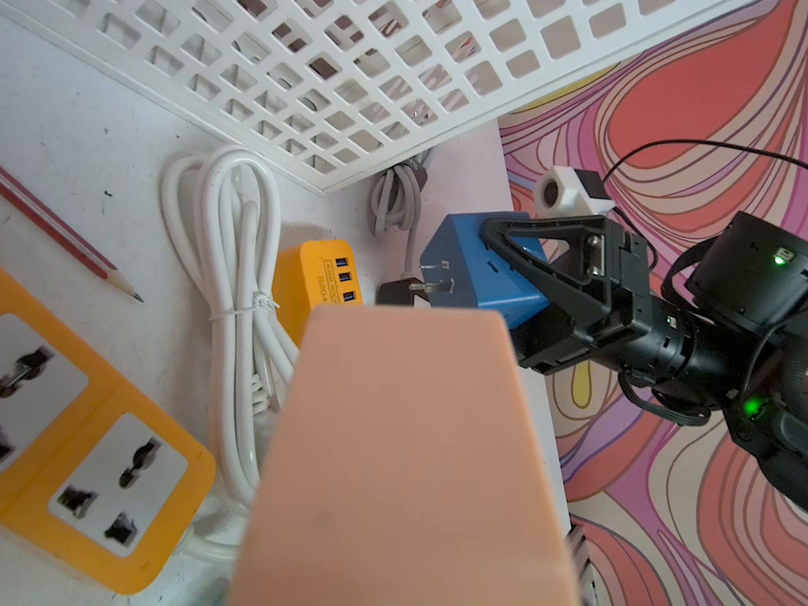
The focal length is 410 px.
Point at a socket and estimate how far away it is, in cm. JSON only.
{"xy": [115, 493], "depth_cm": 14.6}
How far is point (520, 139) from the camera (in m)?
0.823
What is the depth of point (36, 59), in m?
0.182
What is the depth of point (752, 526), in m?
0.534
